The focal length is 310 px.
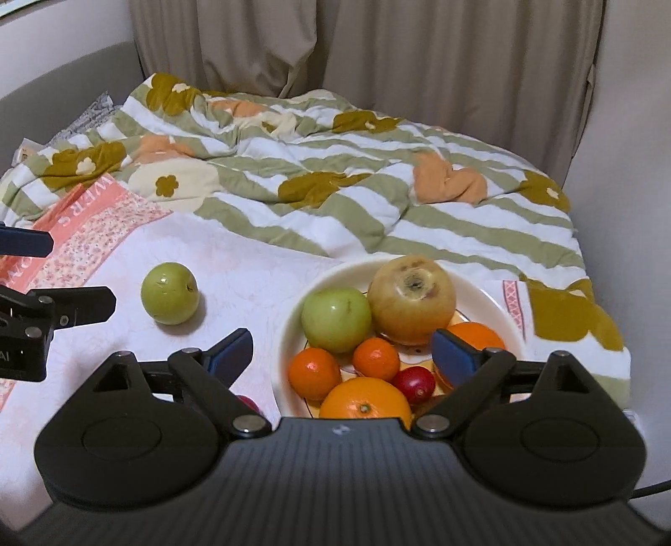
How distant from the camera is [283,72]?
1145mm

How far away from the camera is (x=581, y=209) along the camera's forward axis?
0.853m

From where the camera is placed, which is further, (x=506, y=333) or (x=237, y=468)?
(x=506, y=333)

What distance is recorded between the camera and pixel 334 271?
0.265 meters

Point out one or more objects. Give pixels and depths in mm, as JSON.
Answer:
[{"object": "loose apple", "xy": [169, 293], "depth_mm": 228}, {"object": "white bowl", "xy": [289, 336], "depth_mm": 226}]

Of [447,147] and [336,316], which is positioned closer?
[336,316]

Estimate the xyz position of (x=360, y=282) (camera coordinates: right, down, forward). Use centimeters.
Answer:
(1.7, 2.1, 27.7)

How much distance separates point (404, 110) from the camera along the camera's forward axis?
1211 millimetres

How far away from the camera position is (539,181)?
84.1 centimetres

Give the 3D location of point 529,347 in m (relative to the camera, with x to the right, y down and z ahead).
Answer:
(0.180, 0.084, 0.250)

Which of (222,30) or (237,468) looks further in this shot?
(222,30)

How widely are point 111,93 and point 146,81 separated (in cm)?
44.5

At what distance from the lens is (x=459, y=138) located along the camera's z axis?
102.6cm

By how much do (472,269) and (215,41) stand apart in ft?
4.452

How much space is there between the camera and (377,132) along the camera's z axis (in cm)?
100.1

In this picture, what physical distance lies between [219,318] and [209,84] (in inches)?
54.70

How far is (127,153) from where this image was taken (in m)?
0.798

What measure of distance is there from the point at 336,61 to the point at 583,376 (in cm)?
135.1
